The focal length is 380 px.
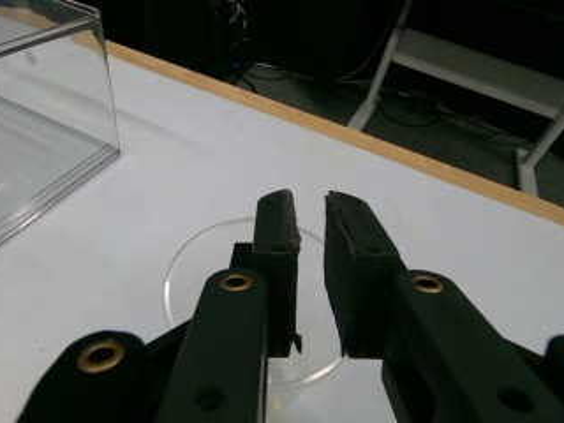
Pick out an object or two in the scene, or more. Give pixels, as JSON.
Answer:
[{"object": "clear round dish", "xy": [196, 282]}]

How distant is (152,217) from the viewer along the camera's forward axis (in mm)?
273

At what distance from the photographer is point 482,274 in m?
0.29

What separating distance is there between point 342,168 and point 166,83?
209 millimetres

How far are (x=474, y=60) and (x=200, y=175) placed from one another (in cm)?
153.9

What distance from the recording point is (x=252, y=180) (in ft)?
1.05

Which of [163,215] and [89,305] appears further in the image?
[163,215]

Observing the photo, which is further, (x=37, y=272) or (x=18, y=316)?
(x=37, y=272)

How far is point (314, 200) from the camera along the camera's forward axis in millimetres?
317

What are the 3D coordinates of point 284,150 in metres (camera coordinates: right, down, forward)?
(0.002, -0.057, 0.357)

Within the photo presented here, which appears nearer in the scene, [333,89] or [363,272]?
[363,272]

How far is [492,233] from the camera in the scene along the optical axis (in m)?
0.33

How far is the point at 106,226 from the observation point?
26.0 centimetres

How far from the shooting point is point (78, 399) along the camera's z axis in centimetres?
4.8

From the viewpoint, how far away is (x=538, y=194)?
155.2cm

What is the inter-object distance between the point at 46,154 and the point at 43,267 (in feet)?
0.24

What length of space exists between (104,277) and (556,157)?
2114mm

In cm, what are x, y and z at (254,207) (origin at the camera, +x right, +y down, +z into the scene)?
(-2.1, -0.3, 29.9)
